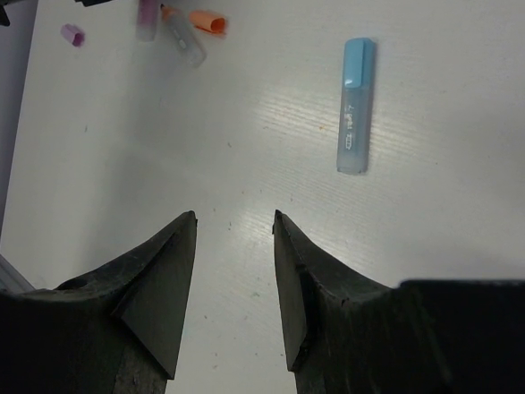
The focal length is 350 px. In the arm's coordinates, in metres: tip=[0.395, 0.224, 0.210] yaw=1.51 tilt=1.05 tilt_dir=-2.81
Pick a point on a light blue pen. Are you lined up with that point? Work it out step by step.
Light blue pen: pixel (352, 132)
Spot straight below the gripper: (365, 206)
Error right in the image ~ -0.005 m
Error up in the image ~ 0.066 m
Image right, in the arm's axes = (cos(yaw), sin(yaw)) = (cos(1.51), sin(1.51)) = (0.061, 0.998)
Image up, in the arm's axes = (-sin(yaw), cos(yaw)) = (-0.998, 0.061)
Move = error right * image right + error up * image up = -0.005 * (0.061, 0.998) + 0.066 * (-0.998, 0.061) = (-0.066, -0.001) m
New position = tip + move = (0.395, 0.224) + (-0.066, -0.001) = (0.329, 0.223) m
Length of the move = sqrt((-0.066)**2 + (-0.001)**2) = 0.066 m
Lined up (within 0.02 m)? 0.066 >= 0.02, so no
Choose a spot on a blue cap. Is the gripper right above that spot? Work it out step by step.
Blue cap: pixel (359, 49)
Spot straight below the gripper: (365, 206)
Error right in the image ~ 0.004 m
Error up in the image ~ 0.134 m
Image right, in the arm's axes = (cos(yaw), sin(yaw)) = (cos(1.51), sin(1.51)) = (0.061, 0.998)
Image up, in the arm's axes = (-sin(yaw), cos(yaw)) = (-0.998, 0.061)
Move = error right * image right + error up * image up = 0.004 * (0.061, 0.998) + 0.134 * (-0.998, 0.061) = (-0.133, 0.012) m
New position = tip + move = (0.395, 0.224) + (-0.133, 0.012) = (0.262, 0.236) m
Length of the move = sqrt((-0.133)**2 + 0.012**2) = 0.134 m
Lined up (within 0.02 m)? 0.134 >= 0.02, so no
